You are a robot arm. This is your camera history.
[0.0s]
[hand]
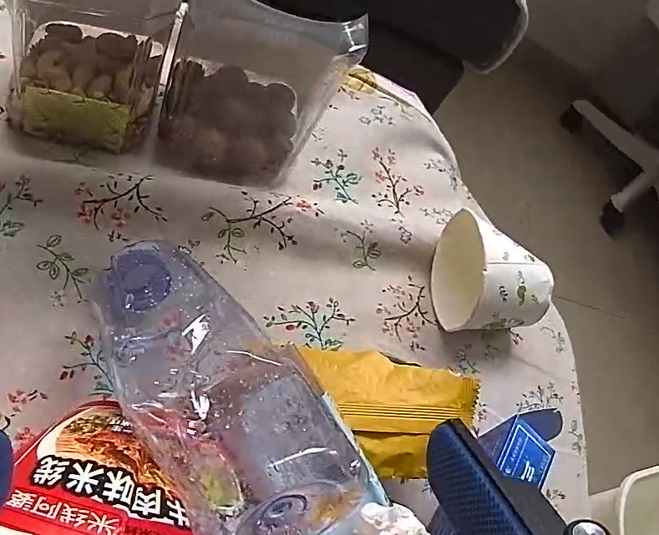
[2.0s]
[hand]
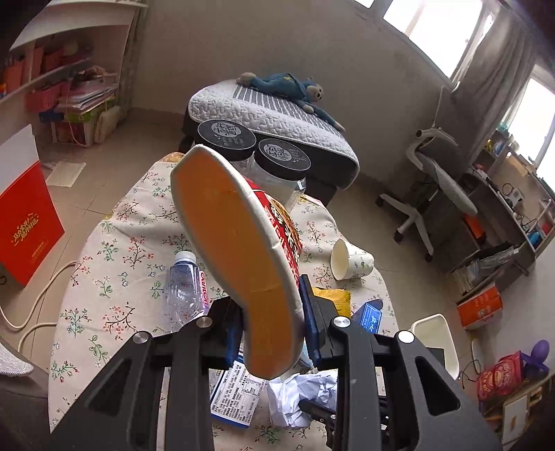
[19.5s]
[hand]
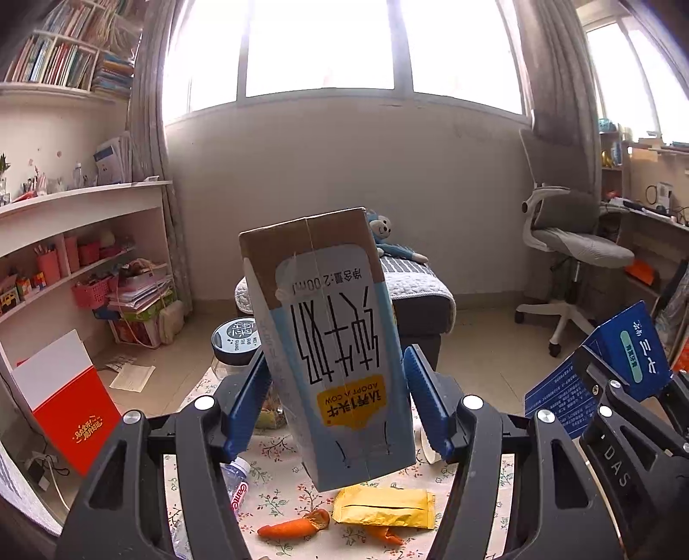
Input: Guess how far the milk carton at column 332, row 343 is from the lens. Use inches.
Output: 3.7 inches
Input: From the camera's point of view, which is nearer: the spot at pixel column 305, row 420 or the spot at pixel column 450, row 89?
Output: The spot at pixel column 305, row 420
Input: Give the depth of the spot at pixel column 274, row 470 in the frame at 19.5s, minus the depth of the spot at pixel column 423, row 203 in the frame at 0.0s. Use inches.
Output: -4.6 inches
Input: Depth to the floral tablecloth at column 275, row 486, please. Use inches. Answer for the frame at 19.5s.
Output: 10.8 inches
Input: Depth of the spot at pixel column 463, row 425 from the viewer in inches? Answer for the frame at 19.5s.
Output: 2.7 inches
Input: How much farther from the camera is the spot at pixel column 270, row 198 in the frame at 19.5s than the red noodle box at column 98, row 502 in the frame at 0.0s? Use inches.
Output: 39.1 inches
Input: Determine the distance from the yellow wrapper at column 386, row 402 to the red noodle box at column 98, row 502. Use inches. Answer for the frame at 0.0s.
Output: 6.4 inches
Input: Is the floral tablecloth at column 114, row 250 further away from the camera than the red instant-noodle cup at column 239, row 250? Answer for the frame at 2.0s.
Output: Yep
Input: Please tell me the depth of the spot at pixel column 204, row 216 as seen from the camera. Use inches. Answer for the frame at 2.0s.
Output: 3.1 inches
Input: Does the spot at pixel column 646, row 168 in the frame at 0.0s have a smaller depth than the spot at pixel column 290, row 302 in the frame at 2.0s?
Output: Nope
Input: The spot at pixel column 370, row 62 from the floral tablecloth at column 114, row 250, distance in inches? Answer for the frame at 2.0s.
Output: 53.9 inches
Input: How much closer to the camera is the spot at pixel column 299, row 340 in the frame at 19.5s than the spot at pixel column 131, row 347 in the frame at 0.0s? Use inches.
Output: 5.0 inches
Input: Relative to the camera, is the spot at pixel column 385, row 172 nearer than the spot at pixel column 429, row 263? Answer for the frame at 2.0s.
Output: Nope
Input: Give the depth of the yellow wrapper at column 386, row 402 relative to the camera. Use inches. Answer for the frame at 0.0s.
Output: 10.8 inches
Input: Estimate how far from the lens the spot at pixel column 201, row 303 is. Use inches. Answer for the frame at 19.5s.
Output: 52.0 inches
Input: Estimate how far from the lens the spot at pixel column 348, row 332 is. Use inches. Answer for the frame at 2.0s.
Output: 2.6 inches
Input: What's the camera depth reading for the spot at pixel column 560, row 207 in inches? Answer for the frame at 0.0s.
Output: 42.8 inches
